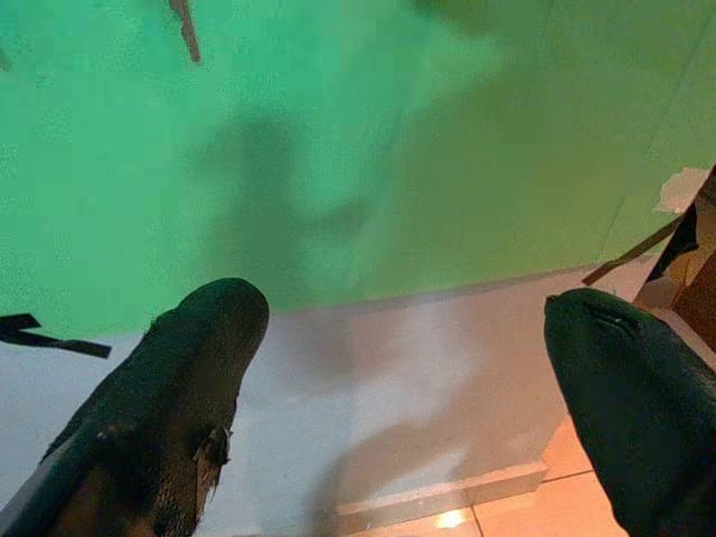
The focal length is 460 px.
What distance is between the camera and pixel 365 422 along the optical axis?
567 millimetres

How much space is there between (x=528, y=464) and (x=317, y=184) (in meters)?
0.701

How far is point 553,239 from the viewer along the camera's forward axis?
40.6cm

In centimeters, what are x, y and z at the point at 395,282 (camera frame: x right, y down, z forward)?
(2.8, 1.1, 39.6)

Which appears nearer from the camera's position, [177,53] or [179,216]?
[177,53]

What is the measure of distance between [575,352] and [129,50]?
0.850 feet

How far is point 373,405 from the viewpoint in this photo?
54.2cm

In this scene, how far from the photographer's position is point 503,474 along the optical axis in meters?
0.796

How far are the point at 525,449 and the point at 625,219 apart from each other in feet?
1.597

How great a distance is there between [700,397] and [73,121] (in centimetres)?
30.3

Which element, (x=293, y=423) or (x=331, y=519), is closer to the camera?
(x=293, y=423)

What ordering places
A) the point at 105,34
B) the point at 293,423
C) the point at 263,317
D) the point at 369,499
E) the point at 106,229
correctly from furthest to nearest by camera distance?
the point at 369,499 > the point at 293,423 > the point at 106,229 > the point at 105,34 > the point at 263,317

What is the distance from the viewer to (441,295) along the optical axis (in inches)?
16.96

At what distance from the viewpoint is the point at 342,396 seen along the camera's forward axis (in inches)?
20.18

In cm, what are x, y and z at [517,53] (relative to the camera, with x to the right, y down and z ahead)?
(9.6, -13.6, 28.5)

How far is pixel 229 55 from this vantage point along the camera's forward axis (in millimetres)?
252

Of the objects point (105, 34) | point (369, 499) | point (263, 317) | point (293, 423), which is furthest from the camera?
point (369, 499)

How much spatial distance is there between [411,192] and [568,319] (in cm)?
25.5

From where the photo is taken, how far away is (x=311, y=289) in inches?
14.95

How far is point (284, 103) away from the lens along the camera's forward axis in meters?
0.276

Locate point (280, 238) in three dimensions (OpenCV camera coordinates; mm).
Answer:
(-62, -23, 342)

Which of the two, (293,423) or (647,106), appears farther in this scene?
(293,423)

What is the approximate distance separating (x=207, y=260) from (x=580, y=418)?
300 millimetres
